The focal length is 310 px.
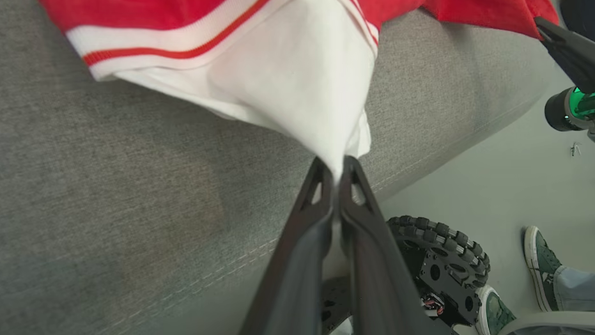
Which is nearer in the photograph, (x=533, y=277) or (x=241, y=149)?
(x=241, y=149)

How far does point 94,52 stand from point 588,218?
175.6 cm

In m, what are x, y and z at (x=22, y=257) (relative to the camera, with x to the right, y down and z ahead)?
(-0.096, 0.032, 0.115)

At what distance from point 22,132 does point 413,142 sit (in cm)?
23.0

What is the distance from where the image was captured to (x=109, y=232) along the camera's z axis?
0.424 feet

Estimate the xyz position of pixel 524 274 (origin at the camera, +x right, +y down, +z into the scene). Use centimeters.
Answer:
(66.0, 31.5, 85.4)

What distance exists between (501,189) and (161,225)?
3.201 ft

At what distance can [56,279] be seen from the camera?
0.121 m

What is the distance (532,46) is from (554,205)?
954 millimetres

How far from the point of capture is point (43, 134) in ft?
0.387

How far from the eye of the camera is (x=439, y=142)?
0.883ft

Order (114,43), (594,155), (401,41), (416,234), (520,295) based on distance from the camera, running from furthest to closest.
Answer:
(594,155) > (520,295) > (416,234) > (401,41) > (114,43)

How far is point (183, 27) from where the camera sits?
0.121m

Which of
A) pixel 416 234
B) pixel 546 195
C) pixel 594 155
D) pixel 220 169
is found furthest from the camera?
pixel 594 155

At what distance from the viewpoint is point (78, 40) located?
10.5 cm

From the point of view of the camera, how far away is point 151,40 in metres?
0.114

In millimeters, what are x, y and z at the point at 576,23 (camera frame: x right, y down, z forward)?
(1509, -777, 1467)

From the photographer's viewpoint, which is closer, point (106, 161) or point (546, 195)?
point (106, 161)

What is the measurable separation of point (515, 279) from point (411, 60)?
0.881 m

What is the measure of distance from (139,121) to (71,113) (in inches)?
0.92

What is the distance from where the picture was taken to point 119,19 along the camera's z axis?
0.359 ft

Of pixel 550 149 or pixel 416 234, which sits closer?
pixel 416 234

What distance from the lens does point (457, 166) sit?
0.768 meters
